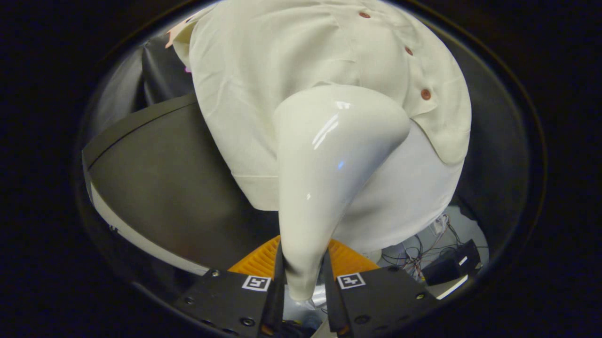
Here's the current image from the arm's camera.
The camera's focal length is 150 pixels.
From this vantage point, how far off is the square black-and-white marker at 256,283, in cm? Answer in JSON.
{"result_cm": 6.0}
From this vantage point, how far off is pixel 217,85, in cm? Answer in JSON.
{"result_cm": 12.5}
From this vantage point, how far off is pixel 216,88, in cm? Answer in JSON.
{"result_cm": 12.8}
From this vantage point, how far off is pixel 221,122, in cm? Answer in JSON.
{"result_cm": 14.7}
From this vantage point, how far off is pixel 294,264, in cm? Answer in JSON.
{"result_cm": 10.2}
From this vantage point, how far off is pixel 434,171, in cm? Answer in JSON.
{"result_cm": 19.3}
